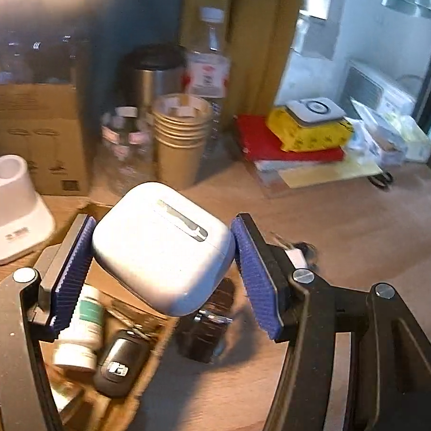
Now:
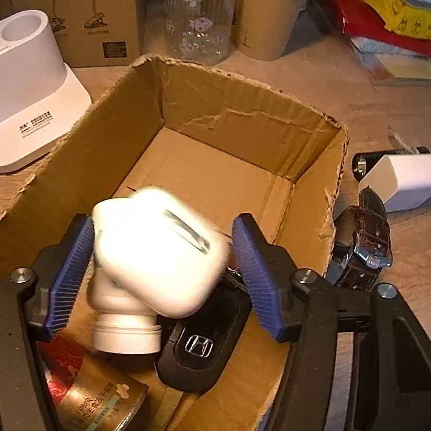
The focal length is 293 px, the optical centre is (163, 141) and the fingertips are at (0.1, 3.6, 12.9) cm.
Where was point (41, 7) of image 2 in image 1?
[21, 153]
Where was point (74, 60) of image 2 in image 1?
[42, 190]
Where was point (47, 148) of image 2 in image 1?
[26, 251]
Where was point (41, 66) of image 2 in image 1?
[21, 196]
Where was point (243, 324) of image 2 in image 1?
[147, 358]
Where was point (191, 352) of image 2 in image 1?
[114, 372]
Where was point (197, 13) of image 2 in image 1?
[124, 163]
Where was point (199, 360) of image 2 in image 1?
[119, 377]
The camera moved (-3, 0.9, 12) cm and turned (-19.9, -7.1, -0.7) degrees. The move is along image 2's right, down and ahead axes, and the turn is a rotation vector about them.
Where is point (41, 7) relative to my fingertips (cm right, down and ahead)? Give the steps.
Same point in image 1: (21, 153)
Lens distortion: too large to triangulate
Depth by eye ~ 21.5 cm
Right of the camera ~ -10.4 cm
Down from the camera ~ -11.4 cm
Offset = (right, down, depth) - fingertips = (-10.4, -11.4, 21.5) - (0.1, 3.6, 12.9) = (-10.5, -15.0, 8.6) cm
Is that point where the fingertips would close? no
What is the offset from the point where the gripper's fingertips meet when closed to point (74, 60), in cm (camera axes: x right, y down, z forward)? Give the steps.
Same point in image 1: (42, 190)
Lens distortion: too large to triangulate
Depth by eye ~ 26.4 cm
Right of the camera ~ -8.5 cm
Down from the camera ~ -7.7 cm
Offset = (right, down, depth) - fingertips = (-8.5, -7.7, 26.4) - (0.1, 3.6, 12.9) = (-8.6, -11.3, 13.5) cm
Is that point where the fingertips would close? no
